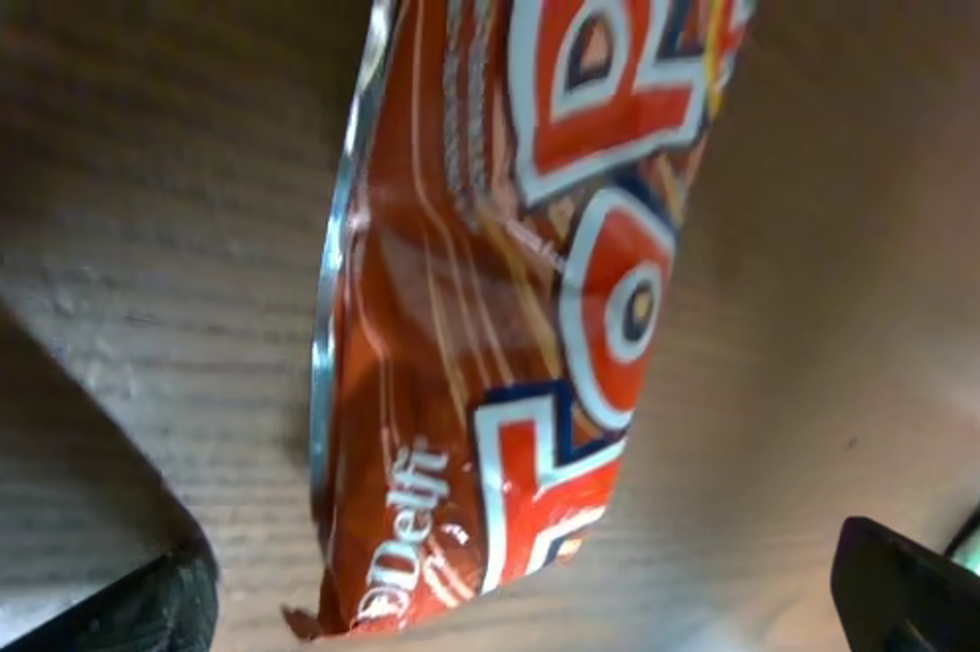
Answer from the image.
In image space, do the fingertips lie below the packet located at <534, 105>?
Yes.

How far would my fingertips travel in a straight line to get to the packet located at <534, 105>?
About 0.067 m straight-line.

